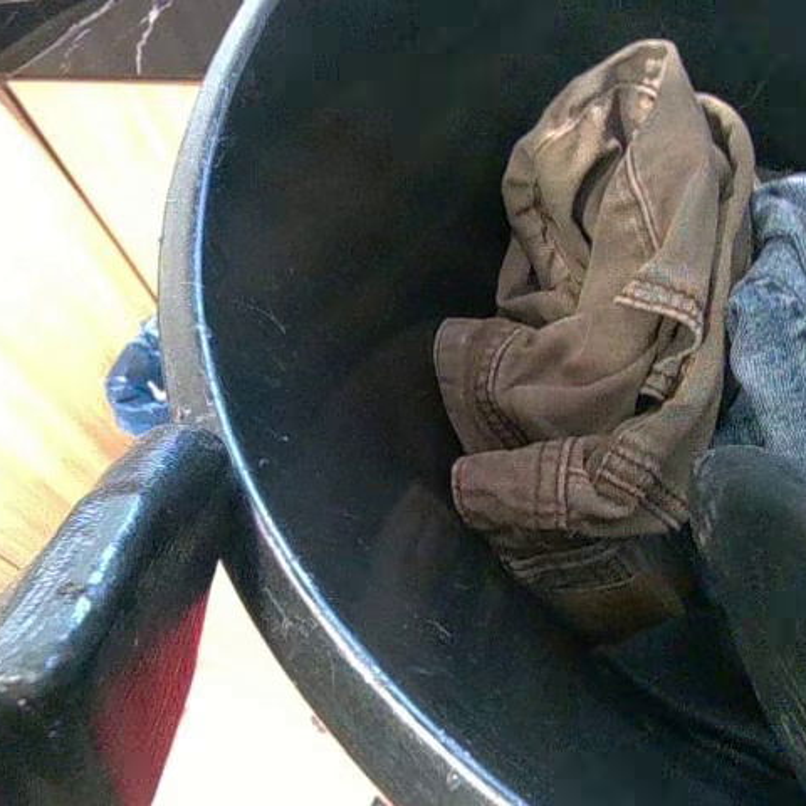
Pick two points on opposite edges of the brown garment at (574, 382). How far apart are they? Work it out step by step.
True size ≈ 18.2 cm
Opposite edges: (534, 588), (643, 42)
Size in the image = √((643 − 534)² + (588 − 42)²) = 557 px
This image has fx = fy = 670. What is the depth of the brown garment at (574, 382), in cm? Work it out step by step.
Depth = focal length × true size / size in the image = 670 × 18.2 / 557 = 21.9 cm
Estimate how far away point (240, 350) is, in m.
0.14
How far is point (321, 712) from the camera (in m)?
0.09
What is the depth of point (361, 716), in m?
0.08
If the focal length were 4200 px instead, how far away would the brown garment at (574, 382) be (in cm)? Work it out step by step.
Depth = focal length × true size / size in the image = 4200 × 18.2 / 557 = 137.2 cm
